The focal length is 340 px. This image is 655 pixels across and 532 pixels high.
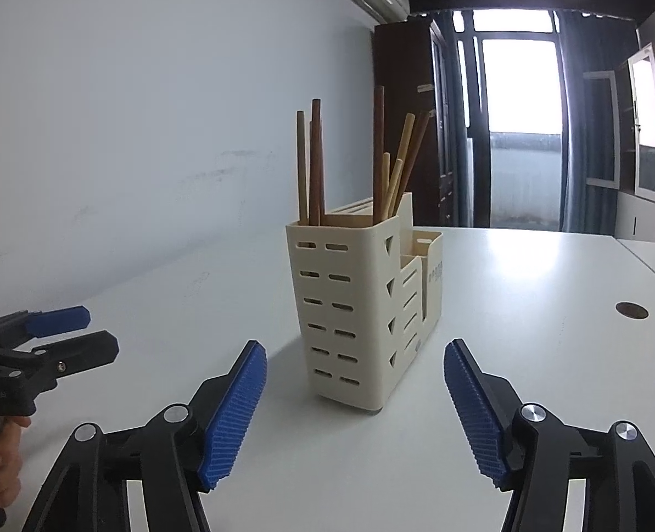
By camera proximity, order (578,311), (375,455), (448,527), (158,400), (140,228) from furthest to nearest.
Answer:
(140,228)
(578,311)
(158,400)
(375,455)
(448,527)

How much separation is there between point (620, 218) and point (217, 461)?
9.979 ft

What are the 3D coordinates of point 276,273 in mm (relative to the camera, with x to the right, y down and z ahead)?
(-105, 15, 692)

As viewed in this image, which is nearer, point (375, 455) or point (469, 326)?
point (375, 455)

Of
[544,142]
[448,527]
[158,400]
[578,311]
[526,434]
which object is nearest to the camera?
[526,434]

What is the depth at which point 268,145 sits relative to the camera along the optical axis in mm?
1260

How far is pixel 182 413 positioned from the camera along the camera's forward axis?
0.074 m

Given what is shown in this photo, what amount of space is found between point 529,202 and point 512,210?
198mm

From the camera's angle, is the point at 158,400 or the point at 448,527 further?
the point at 158,400

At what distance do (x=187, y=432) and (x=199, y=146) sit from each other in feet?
3.448

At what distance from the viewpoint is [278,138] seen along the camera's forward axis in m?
1.314

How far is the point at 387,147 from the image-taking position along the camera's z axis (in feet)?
7.488

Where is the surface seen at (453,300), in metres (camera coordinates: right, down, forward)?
(0.189, 0.052, 0.480)

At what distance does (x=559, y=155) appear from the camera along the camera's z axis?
2.528m

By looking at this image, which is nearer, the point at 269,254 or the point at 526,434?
the point at 526,434

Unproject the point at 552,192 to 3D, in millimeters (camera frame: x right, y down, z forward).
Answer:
(2155, -722, 2691)

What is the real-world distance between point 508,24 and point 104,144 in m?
3.479

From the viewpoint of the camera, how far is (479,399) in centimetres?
7.8

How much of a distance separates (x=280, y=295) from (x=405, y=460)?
0.390 metres

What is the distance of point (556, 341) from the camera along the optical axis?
1.102ft

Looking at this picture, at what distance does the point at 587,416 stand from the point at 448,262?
0.447 metres

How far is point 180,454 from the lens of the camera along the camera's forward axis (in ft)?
0.213

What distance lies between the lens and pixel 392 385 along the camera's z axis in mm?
292
